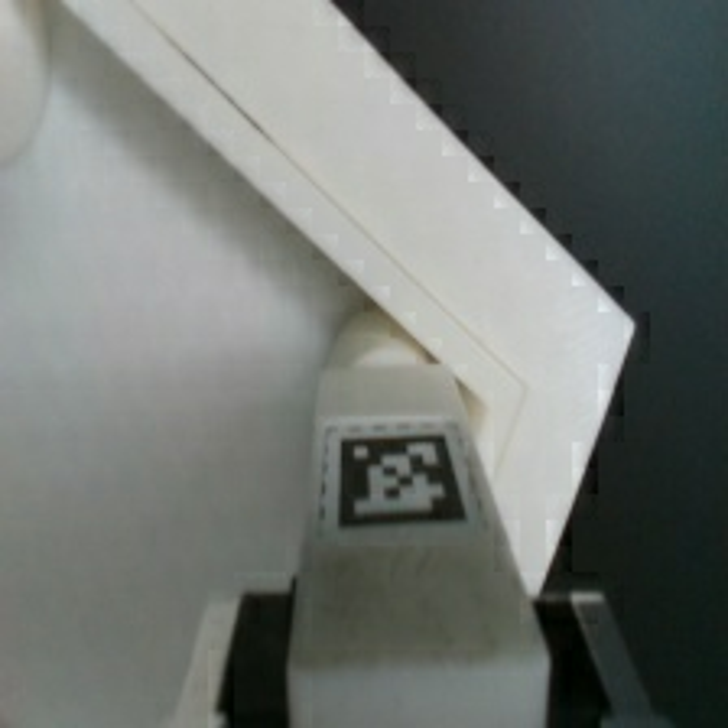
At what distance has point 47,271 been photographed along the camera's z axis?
13.9 centimetres

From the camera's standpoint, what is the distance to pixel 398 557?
0.071 meters

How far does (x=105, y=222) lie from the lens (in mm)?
138

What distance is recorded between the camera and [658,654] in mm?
176

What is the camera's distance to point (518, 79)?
0.143m

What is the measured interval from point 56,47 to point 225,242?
4.9cm

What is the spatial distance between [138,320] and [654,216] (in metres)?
0.150

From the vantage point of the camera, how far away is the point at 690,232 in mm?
154

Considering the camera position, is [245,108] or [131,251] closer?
[245,108]

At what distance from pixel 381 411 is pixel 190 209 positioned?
72mm

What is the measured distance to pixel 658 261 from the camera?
15.4cm

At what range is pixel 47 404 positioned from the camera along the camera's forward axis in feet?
0.473

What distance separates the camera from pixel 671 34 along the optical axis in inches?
5.68

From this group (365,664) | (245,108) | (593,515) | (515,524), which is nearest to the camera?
(365,664)

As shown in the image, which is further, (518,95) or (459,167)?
(518,95)

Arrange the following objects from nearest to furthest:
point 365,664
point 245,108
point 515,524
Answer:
point 365,664 → point 245,108 → point 515,524

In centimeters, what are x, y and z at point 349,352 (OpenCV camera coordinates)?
(-0.5, -0.1, 13.3)

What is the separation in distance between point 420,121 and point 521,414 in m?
0.048

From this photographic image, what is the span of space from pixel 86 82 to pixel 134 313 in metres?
0.035

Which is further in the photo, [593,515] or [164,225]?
[593,515]

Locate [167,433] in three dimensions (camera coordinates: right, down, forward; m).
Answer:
(-0.058, 0.012, 0.148)

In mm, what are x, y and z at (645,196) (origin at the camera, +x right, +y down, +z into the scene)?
(81, -27, 151)
